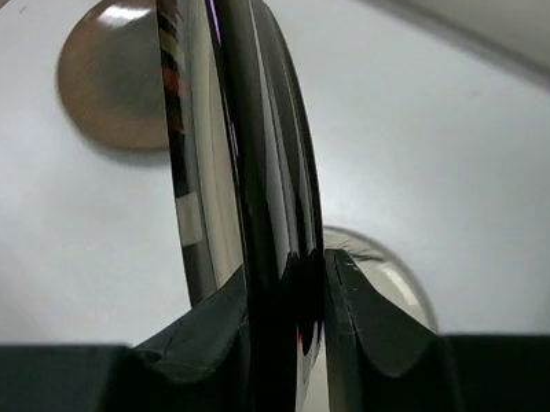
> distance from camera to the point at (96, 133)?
~58.7 cm
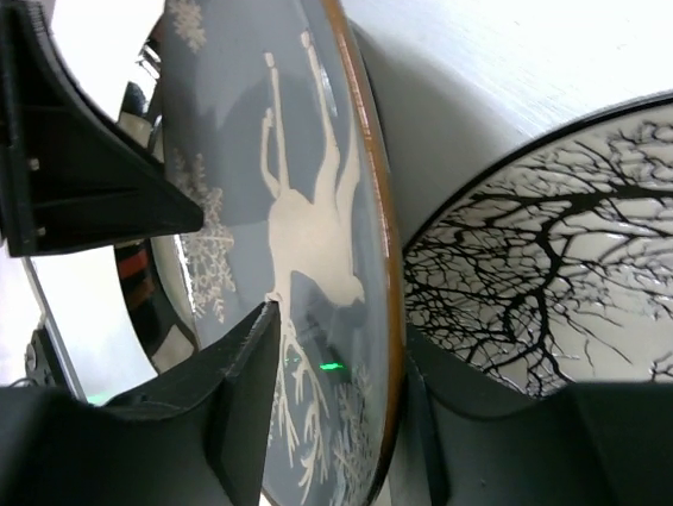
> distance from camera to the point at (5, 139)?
~18.0 cm
